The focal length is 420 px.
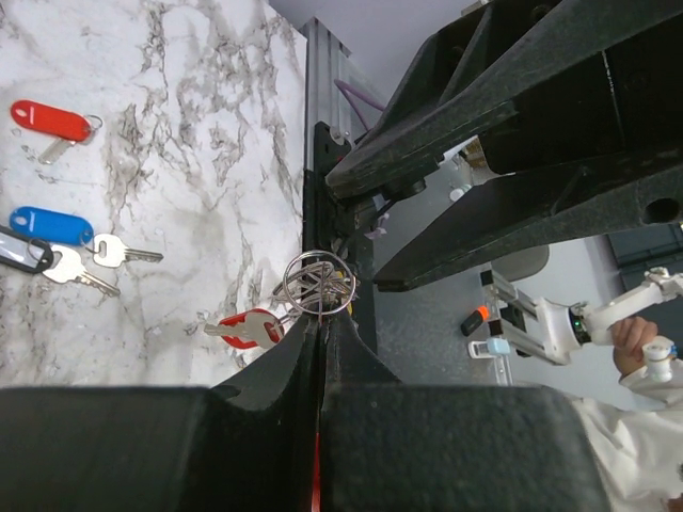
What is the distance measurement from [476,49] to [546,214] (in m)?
0.06

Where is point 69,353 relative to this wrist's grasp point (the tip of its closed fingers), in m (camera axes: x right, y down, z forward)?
(-0.172, 0.041, 0.120)

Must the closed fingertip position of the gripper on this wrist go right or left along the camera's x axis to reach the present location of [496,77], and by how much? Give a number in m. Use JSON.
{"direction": "right", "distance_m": 0.044}

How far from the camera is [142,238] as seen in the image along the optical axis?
0.33 meters

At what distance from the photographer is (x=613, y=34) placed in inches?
3.86

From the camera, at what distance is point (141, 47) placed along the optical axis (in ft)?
1.28

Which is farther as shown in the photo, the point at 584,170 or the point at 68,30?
the point at 68,30

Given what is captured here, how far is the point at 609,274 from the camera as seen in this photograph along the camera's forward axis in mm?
2057

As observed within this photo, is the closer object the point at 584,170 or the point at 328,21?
the point at 584,170

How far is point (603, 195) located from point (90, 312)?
1.005 ft

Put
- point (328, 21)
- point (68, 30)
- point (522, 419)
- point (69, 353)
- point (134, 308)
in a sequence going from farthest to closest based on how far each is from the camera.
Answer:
point (328, 21) > point (68, 30) > point (134, 308) > point (69, 353) > point (522, 419)

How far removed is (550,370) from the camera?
1.46 m

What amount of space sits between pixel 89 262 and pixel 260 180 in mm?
208

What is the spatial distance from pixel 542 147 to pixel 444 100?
5.5cm

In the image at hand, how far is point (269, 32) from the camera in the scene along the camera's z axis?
0.56 metres

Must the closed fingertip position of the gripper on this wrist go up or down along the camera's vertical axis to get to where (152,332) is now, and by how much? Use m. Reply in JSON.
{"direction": "down", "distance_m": 0.035}

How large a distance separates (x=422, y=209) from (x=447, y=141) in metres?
0.66

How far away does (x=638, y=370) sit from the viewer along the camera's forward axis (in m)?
0.95

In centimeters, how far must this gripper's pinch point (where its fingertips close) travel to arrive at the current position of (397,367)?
42.6

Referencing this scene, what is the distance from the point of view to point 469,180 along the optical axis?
39.43 inches

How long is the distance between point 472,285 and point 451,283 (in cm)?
9.3

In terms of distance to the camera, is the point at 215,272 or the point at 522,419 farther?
the point at 215,272

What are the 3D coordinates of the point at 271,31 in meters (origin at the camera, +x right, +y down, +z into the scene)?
(-0.101, -0.315, 0.568)

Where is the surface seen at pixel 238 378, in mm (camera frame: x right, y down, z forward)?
(-21, 23, 83)

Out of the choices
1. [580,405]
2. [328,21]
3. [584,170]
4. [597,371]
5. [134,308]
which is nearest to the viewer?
[584,170]

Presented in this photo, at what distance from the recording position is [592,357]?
167.9cm

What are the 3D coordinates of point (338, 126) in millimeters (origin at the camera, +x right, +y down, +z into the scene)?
(-10, -202, 625)
